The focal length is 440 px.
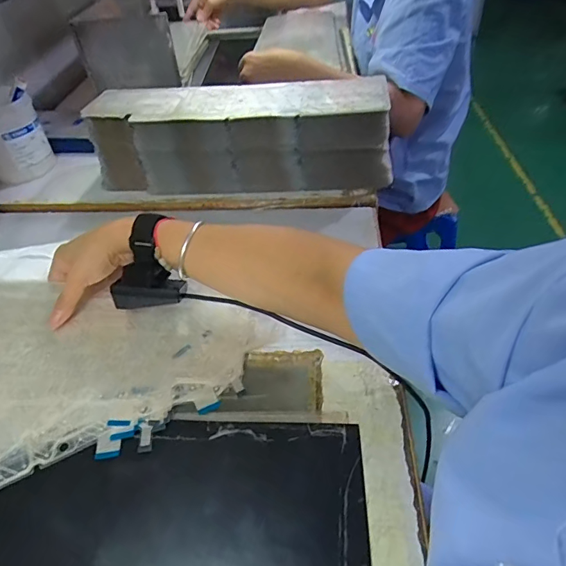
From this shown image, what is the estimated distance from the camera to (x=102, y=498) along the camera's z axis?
347 mm

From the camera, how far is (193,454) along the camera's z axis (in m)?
0.369

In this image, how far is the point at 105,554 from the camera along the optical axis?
318mm

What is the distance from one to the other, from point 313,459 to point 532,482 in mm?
187

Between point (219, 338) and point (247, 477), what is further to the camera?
point (219, 338)

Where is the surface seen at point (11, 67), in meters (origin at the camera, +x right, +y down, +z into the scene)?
(-0.512, -0.406, 0.825)

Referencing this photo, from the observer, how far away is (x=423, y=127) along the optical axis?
3.156 feet

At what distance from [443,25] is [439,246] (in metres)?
0.667

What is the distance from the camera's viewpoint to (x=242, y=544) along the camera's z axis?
318 millimetres

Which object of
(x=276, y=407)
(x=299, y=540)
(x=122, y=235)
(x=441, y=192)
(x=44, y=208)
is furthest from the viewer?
(x=441, y=192)

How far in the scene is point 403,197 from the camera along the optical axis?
1.104 m

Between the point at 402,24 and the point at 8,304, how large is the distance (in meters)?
0.808

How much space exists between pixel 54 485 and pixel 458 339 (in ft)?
1.102

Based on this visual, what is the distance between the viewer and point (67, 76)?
84.8 centimetres

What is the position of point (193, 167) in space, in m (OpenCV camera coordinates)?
(-0.130, -0.167, 0.634)

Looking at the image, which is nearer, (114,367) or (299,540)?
(299,540)

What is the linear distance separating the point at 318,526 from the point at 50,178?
0.691 m

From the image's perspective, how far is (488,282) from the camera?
0.241 metres

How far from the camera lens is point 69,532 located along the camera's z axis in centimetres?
33.1

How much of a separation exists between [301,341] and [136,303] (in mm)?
174

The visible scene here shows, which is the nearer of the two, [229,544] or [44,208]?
[229,544]

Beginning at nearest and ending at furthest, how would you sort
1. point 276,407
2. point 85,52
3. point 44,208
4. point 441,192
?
point 276,407 → point 44,208 → point 85,52 → point 441,192

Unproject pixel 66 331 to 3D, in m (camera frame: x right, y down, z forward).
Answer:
(-0.227, 0.051, 0.458)
